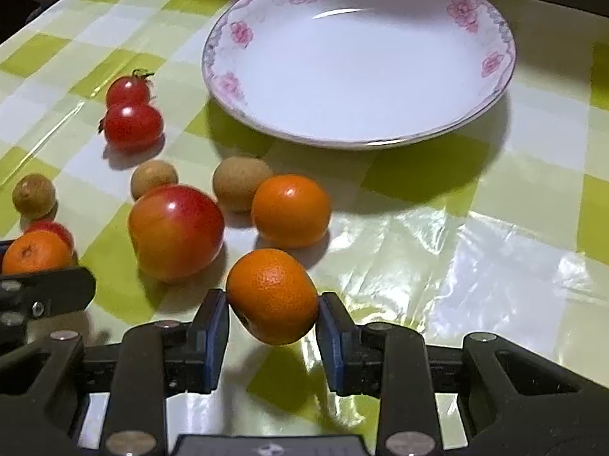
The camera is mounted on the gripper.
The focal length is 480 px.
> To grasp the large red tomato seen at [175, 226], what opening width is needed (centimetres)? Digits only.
4.1
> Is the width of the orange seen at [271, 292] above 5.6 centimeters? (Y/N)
N
